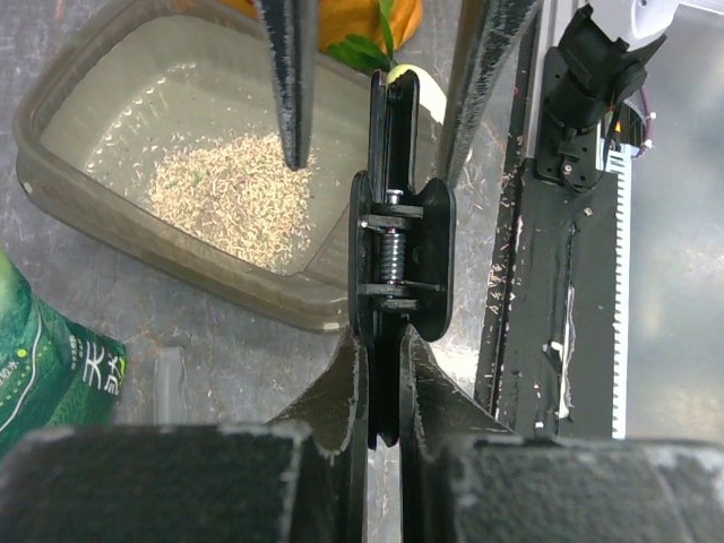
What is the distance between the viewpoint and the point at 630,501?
0.097 feet

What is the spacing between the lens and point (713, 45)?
64.8 cm

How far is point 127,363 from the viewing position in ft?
1.47

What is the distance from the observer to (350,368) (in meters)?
0.11

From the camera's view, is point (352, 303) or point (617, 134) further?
point (617, 134)

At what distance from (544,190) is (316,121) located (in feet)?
0.87

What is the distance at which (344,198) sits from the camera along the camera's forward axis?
516 millimetres

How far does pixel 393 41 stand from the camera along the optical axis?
0.53 metres

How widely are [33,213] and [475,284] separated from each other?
44.1 cm

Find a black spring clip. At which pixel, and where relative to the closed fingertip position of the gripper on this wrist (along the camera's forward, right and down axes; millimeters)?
(399, 225), offset (-32, 1, -30)

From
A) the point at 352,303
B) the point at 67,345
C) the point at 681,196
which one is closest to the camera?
the point at 352,303

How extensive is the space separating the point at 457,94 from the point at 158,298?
41.0 cm

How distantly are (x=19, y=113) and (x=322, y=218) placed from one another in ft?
0.87

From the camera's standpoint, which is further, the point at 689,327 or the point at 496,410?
the point at 689,327

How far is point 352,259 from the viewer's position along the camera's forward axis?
11.6 centimetres

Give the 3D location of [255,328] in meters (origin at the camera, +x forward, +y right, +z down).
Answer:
(0.466, -0.100, 0.054)

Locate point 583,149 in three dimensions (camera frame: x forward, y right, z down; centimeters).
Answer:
(55.0, 25.7, -14.1)

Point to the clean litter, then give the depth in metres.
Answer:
(229, 197), 0.485 metres

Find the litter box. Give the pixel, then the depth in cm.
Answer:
(165,244), 39.5 cm

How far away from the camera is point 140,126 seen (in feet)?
1.73
